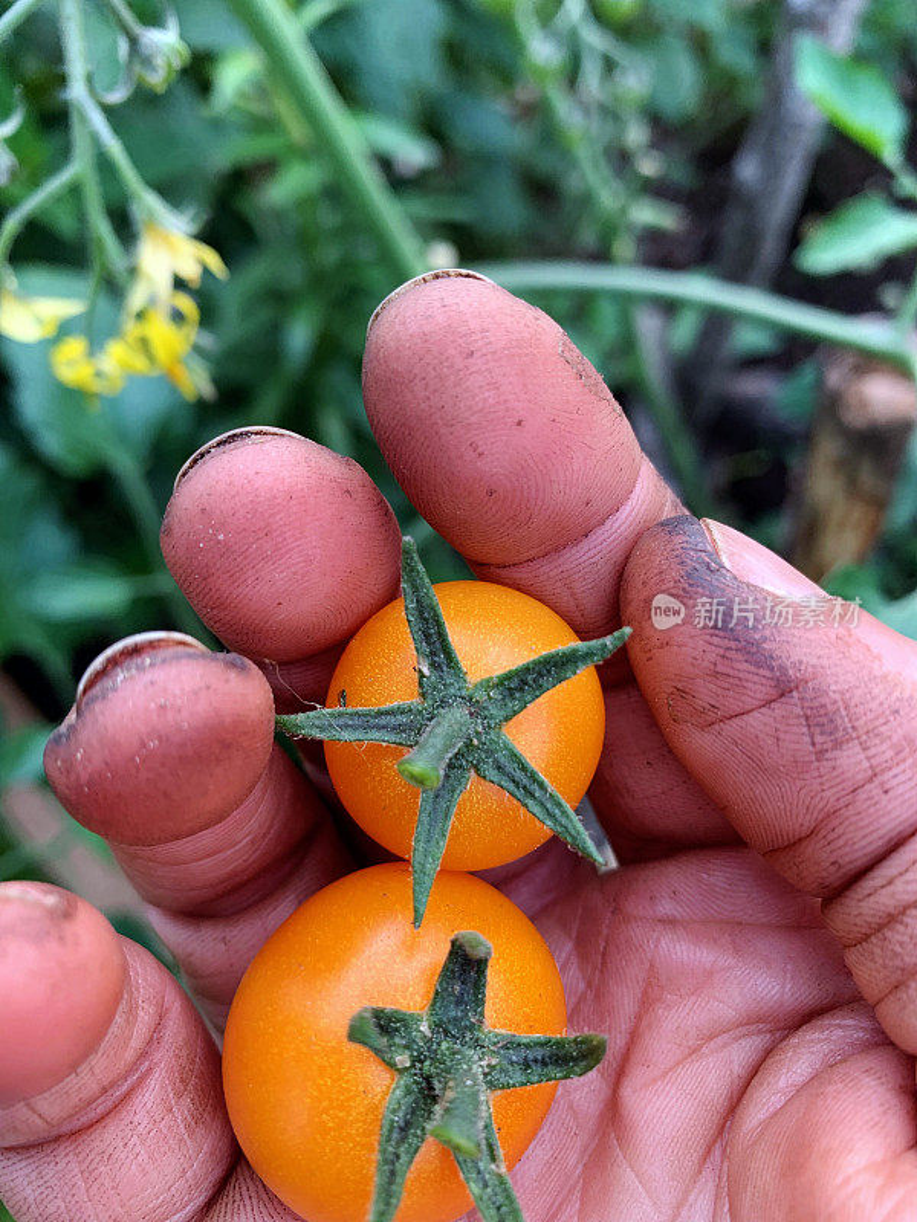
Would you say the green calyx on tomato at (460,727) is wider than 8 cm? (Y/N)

N

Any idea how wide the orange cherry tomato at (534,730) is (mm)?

The orange cherry tomato at (534,730): about 24 mm.

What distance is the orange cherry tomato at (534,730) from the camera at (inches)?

The camera is 4.9 in from the orange cherry tomato at (534,730).

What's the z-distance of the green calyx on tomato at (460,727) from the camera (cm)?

12.1 cm, roughly.

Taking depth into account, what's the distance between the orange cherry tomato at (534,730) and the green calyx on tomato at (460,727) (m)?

Around 0.007 m, point to point.

